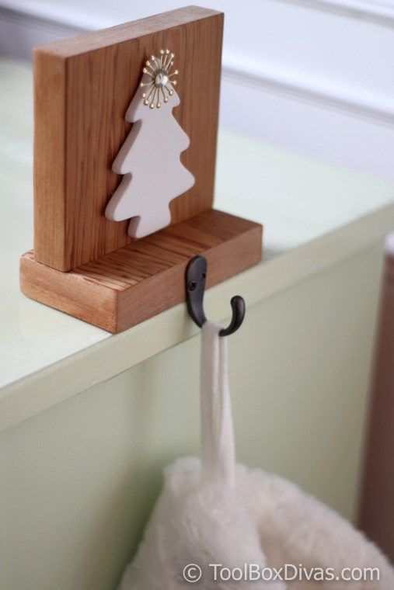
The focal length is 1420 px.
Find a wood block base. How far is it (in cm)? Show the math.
Pixel: (144, 272)
Endpoints: (27, 295), (260, 237)
Size in pixels = √((260 - 27)² + (295 - 237)²) = 240 px
Actual size ≈ 13.1 cm
Depth = focal length × actual size / size in pixels = 1420 × 13.1 / 240 = 77.5 cm
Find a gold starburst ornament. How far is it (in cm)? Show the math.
Pixel: (158, 79)
Endpoints: (152, 108), (165, 49)
Size in pixels = √((165 - 152)² + (108 - 49)²) = 60 px
Actual size ≈ 3.2 cm
Depth = focal length × actual size / size in pixels = 1420 × 3.2 / 60 = 75.7 cm
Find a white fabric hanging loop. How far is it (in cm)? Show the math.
Pixel: (216, 408)
Endpoints: (210, 321), (219, 480)
Size in pixels = √((219 - 210)² + (480 - 321)²) = 159 px
Actual size ≈ 9.0 cm
Depth = focal length × actual size / size in pixels = 1420 × 9.0 / 159 = 80.4 cm
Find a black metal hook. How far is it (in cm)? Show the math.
Pixel: (198, 296)
Endpoints: (186, 269), (235, 331)
Size in pixels = √((235 - 186)² + (331 - 269)²) = 79 px
Actual size ≈ 4.4 cm
Depth = focal length × actual size / size in pixels = 1420 × 4.4 / 79 = 79.1 cm
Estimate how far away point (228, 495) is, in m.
0.798
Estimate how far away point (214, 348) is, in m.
0.795
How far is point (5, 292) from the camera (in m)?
0.791
